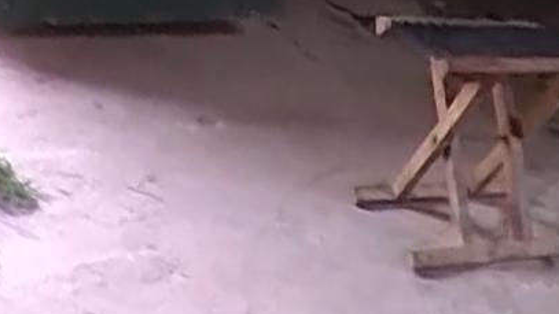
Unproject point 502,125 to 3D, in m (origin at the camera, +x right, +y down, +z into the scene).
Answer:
(0.358, -0.051, 1.436)

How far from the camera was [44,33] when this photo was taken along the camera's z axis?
1.72 metres

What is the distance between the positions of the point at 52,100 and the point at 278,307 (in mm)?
648

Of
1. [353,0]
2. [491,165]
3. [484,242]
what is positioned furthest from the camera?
[353,0]

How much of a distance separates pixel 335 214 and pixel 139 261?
32.9 centimetres

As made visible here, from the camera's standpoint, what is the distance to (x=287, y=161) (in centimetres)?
158.6

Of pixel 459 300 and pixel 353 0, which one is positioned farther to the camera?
pixel 353 0

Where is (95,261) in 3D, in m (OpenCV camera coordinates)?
(-0.275, 0.156, 1.313)

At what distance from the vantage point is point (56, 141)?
1.51 meters

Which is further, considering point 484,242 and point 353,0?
point 353,0

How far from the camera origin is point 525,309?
4.196 feet

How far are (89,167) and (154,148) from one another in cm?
17.8

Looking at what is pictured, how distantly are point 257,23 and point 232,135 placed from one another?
795mm

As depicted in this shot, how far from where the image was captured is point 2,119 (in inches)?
59.92

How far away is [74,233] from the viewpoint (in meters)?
1.33

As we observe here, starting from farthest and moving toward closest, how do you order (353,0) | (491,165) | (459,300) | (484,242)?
(353,0)
(491,165)
(484,242)
(459,300)

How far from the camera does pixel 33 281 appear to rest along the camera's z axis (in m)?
1.25

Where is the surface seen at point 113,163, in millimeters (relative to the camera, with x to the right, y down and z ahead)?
(-285, 12, 1513)

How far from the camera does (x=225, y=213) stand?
1.50 meters

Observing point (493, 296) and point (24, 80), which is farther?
point (24, 80)

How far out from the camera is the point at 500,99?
1355mm

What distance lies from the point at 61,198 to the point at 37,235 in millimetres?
99

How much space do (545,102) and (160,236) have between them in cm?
62.2
